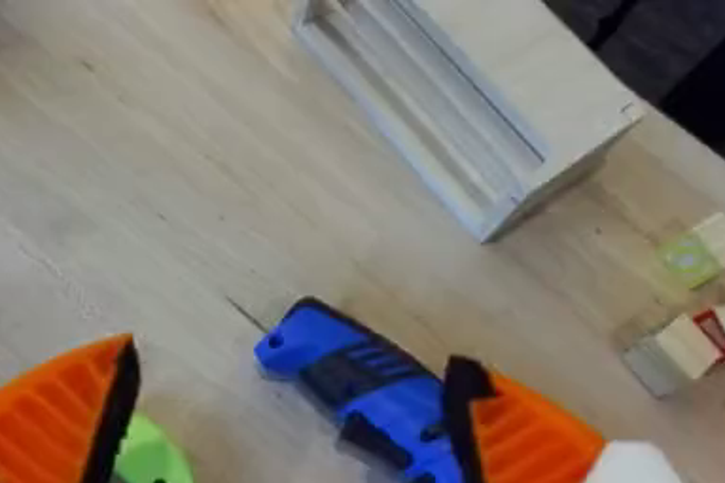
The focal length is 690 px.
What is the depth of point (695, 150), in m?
0.469
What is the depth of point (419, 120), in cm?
41.9
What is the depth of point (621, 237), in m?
0.427
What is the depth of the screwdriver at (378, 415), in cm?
32.2
